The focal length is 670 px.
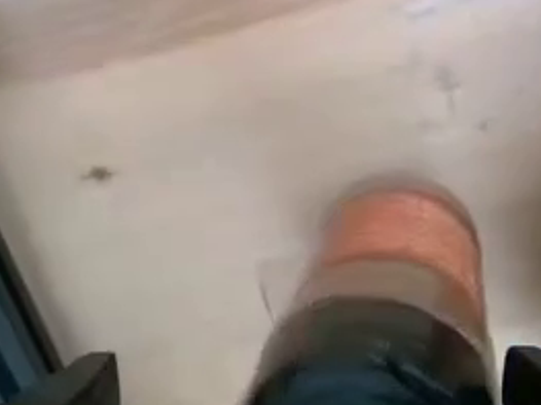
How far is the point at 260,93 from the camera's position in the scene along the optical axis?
0.603 ft

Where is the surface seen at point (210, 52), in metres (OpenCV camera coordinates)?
(-0.016, -0.039, 0.179)

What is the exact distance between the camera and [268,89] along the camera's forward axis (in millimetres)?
183

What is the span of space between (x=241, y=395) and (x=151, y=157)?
3.41 inches

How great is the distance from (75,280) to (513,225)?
13.4 centimetres

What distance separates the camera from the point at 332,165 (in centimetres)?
19.2

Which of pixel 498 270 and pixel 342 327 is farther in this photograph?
pixel 498 270

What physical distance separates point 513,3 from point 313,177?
6.9cm

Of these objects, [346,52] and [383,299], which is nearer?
[383,299]

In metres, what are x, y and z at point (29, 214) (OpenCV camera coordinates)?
(-0.070, 0.004, 0.192)

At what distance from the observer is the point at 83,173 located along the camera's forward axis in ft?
0.62

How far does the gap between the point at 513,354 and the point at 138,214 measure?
119mm

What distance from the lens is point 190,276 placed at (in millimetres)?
202

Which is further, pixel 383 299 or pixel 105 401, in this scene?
pixel 383 299

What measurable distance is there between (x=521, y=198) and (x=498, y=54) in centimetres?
4.3

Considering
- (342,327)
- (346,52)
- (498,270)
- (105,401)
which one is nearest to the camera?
(105,401)

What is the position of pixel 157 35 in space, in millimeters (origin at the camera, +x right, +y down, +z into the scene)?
(-30, -43, 177)

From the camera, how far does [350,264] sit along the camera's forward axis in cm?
15.2

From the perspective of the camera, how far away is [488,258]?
206mm

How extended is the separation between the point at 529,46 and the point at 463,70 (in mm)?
18

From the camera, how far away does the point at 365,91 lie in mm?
185

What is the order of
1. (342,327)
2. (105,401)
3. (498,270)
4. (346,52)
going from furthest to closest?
(498,270) → (346,52) → (342,327) → (105,401)

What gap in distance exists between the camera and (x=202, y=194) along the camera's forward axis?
193 mm
